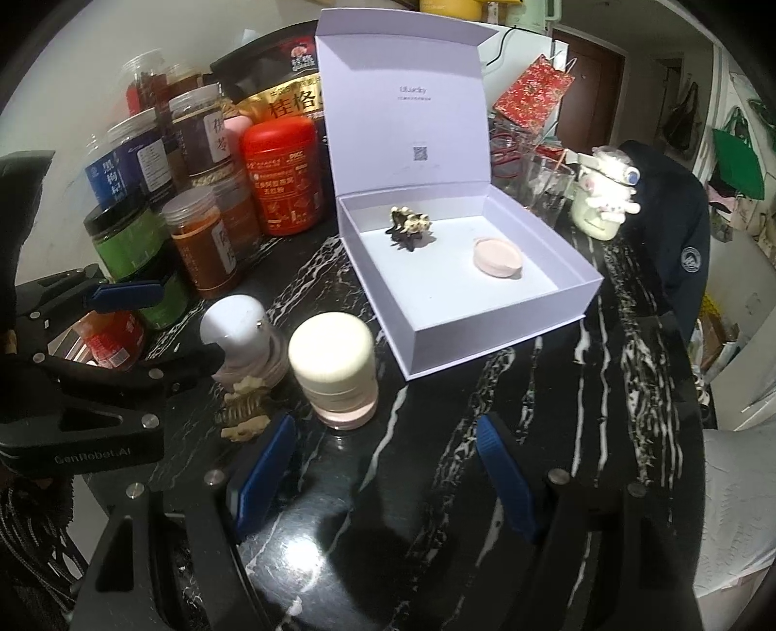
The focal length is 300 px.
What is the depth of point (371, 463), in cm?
19.8
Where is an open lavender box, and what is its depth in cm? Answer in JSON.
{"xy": [490, 335], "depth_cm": 23.8}
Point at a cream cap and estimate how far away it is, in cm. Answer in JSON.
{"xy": [335, 364], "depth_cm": 16.8}
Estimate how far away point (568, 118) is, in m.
2.396
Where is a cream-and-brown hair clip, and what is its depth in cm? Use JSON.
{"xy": [245, 408], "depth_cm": 18.2}
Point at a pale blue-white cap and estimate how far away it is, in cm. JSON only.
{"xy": [240, 335], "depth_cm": 17.4}
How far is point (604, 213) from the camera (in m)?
0.350
